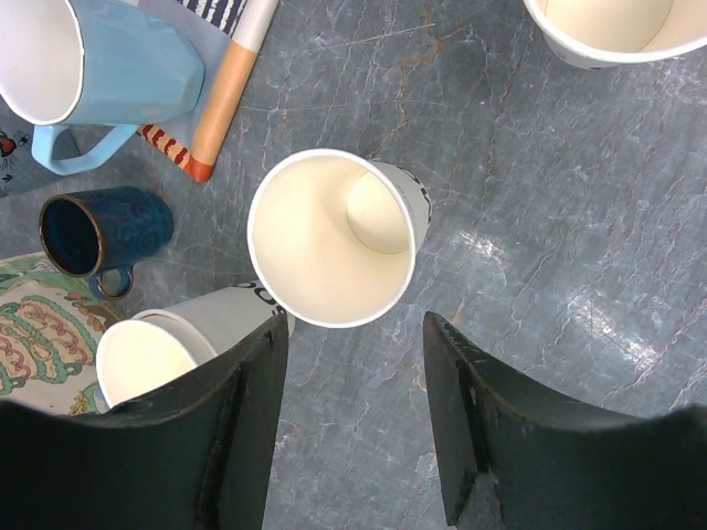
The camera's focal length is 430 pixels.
<question>Which one is farther, camera-wise: the spot at (27, 31) or the spot at (87, 309)?
(a) the spot at (87, 309) (b) the spot at (27, 31)</question>
<answer>a</answer>
<question>Estimate the camera's range to the spot at (55, 212).
(a) 55 centimeters (b) 33 centimeters</question>
<answer>b</answer>
<question>Is it the spot at (465, 296) or the spot at (271, 435) that's farther from the camera?
(a) the spot at (271, 435) (b) the spot at (465, 296)</question>
<answer>b</answer>
<question>Quick one: depth of the spot at (48, 129)?
(a) 27 centimeters (b) 3 centimeters (c) 7 centimeters (d) 13 centimeters</question>
<answer>a</answer>
<question>Judge whether the spot at (537, 106) lies more than 60 centimeters away from the camera.
(a) No (b) Yes</question>
<answer>a</answer>
<question>Let me check the distance from the spot at (48, 129) to the spot at (27, 31).
(a) 12 centimeters (b) 24 centimeters (c) 3 centimeters (d) 6 centimeters</question>
<answer>d</answer>
<question>What's the distance between the spot at (271, 435) and the spot at (465, 296)?
(a) 9 centimeters (b) 14 centimeters (c) 21 centimeters</question>
<answer>c</answer>
